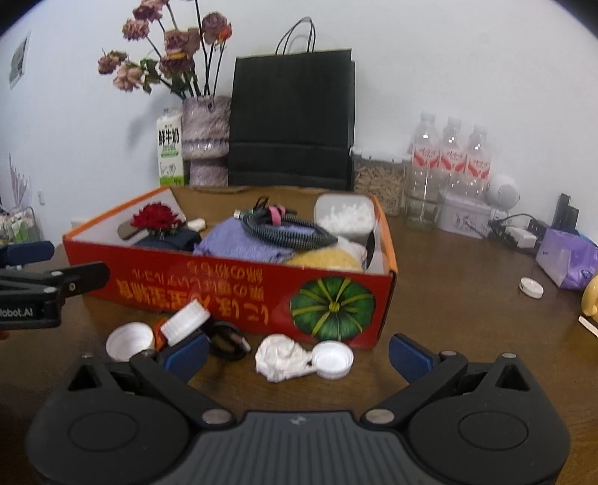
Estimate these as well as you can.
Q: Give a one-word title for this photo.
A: Clutter
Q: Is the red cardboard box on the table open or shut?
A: The red cardboard box is open at the top.
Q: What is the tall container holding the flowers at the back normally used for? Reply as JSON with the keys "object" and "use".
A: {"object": "vase", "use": "holding and displaying flowers"}
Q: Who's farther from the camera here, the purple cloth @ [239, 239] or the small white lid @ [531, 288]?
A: The small white lid is farther.
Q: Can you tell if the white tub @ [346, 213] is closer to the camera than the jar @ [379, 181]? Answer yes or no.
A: Yes
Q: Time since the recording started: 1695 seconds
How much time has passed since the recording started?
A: 1695 seconds have passed since the recording started.
